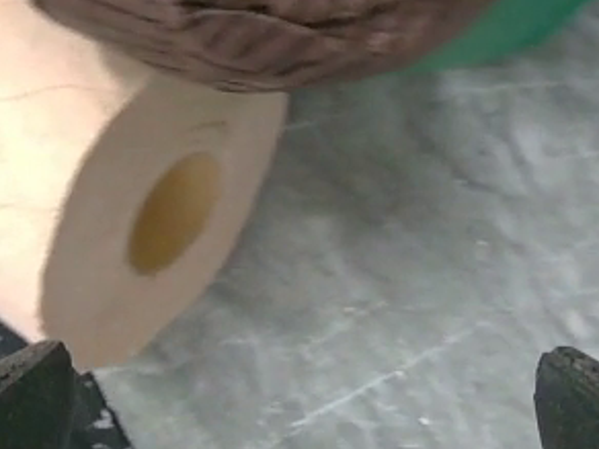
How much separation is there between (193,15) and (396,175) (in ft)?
0.455

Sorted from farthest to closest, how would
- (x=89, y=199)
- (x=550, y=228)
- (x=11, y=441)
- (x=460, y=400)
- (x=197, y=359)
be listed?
(x=197, y=359), (x=460, y=400), (x=550, y=228), (x=89, y=199), (x=11, y=441)

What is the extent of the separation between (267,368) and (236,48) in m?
0.183

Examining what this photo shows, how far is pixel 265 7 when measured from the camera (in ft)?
0.436

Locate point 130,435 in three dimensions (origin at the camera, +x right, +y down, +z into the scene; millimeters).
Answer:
(-71, 89, 339)

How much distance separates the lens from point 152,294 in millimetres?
249

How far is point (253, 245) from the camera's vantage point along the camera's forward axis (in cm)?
29.1

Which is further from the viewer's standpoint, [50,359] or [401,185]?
[401,185]

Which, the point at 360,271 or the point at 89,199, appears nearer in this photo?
the point at 89,199

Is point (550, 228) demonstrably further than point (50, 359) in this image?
Yes

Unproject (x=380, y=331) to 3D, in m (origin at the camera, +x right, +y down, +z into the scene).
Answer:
(0.028, 0.037, 0.274)

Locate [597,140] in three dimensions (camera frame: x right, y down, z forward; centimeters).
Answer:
(8.6, -2.4, 22.9)

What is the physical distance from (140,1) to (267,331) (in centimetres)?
17.3

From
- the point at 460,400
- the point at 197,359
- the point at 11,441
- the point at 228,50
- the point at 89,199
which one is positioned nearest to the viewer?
the point at 11,441

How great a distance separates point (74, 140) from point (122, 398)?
0.177m

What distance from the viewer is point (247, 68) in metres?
0.139

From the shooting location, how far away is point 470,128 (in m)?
0.246

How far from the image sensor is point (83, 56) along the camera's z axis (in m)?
0.193

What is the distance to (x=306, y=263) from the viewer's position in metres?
0.282

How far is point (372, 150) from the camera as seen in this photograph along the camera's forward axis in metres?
0.262

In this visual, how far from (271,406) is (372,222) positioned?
0.085 meters

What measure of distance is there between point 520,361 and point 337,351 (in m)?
0.065

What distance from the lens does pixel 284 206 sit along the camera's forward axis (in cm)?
28.2
